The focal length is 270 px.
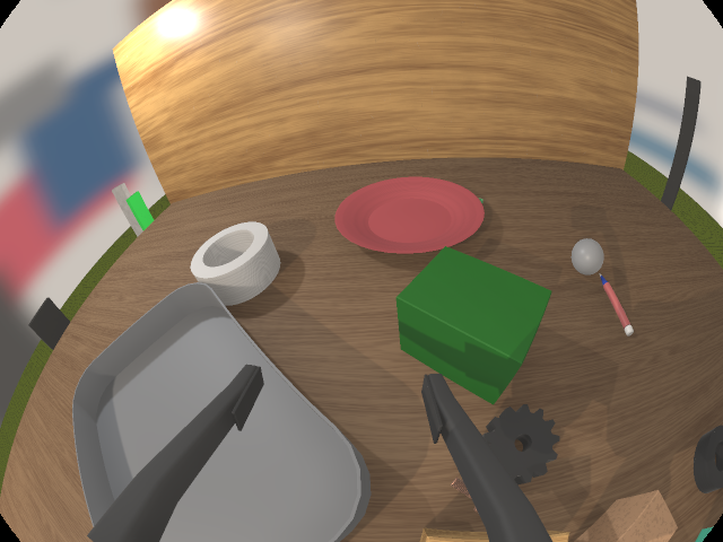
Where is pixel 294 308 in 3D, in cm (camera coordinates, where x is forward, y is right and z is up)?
(28.8, -7.3, -4.1)

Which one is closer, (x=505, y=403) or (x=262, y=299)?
(x=505, y=403)

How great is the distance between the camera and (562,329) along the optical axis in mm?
208

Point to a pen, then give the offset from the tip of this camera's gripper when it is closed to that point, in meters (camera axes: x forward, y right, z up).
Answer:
(617, 307), offset (0.073, 0.284, 0.015)

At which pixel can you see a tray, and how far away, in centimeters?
[252, 466], 16.2 centimeters

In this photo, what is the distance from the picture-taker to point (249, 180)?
635 mm

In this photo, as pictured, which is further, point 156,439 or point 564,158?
point 564,158

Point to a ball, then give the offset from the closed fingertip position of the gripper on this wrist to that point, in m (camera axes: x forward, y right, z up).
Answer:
(588, 256), offset (0.101, 0.259, 0.069)

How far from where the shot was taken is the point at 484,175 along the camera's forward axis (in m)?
0.464

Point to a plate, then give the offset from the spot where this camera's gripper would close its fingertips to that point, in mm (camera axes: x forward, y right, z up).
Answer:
(409, 215), offset (260, 80, 135)

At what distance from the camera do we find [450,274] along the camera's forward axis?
190mm

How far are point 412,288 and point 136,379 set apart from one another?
0.334 metres

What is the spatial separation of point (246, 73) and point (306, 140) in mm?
217

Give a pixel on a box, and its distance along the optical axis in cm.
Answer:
(470,321), 15.8 cm

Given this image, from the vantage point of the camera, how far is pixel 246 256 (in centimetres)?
29.3

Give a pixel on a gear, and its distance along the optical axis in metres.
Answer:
[530,439], 0.136 metres

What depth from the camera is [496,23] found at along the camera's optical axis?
0.325 m

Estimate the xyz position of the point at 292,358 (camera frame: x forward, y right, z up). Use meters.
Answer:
(0.240, -0.065, -0.082)

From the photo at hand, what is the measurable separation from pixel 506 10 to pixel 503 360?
62.1 centimetres

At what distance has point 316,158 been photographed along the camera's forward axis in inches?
23.10

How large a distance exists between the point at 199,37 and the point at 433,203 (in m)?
0.642

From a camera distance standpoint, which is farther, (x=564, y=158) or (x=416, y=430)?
(x=564, y=158)

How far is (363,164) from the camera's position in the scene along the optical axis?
1.915 ft
